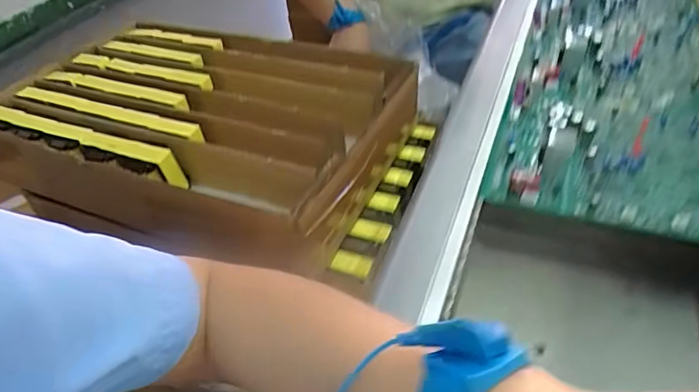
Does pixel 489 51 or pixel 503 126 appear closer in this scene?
pixel 503 126

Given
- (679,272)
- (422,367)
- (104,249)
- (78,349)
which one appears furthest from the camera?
(679,272)

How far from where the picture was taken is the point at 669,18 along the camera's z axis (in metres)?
0.654

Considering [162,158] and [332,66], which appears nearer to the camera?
[162,158]

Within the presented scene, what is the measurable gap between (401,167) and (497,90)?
12.5 centimetres

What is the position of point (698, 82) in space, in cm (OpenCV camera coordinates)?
(35.0, -11.4, 52.6)

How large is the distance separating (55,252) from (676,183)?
1.444ft

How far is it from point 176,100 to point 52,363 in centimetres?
30.1

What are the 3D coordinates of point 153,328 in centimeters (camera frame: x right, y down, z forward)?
(-9.6, 6.5, 24.9)

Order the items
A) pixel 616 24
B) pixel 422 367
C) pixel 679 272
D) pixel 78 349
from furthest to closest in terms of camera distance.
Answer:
pixel 616 24 → pixel 679 272 → pixel 78 349 → pixel 422 367

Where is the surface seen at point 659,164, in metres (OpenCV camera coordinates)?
(0.260, -0.027, 0.439)

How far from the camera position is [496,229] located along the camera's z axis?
1.653 ft

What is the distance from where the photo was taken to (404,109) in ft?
1.657

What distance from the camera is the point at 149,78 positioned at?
1.700ft

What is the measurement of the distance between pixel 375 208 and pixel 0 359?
30.5 cm

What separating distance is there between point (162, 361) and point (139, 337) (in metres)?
0.024

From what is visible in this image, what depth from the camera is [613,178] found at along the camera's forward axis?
0.428 meters

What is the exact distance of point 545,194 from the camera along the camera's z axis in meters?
0.418

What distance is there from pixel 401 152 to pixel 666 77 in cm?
29.3

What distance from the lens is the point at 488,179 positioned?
0.438 metres

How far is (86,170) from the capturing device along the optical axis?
40.5cm

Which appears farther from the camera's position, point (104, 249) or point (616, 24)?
point (616, 24)

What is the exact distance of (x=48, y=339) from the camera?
0.212 meters
